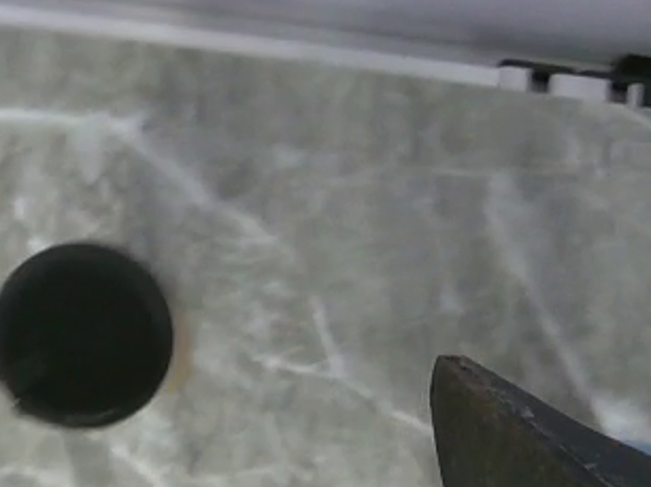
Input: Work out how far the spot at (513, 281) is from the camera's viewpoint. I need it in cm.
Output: Around 29.6cm.
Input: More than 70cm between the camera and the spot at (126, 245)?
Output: No
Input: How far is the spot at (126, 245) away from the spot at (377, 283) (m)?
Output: It comes to 0.087m.
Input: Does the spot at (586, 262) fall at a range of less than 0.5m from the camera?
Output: Yes
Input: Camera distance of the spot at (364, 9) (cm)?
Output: That's 31.8cm.
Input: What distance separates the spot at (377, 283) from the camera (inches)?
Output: Depth: 11.4in.
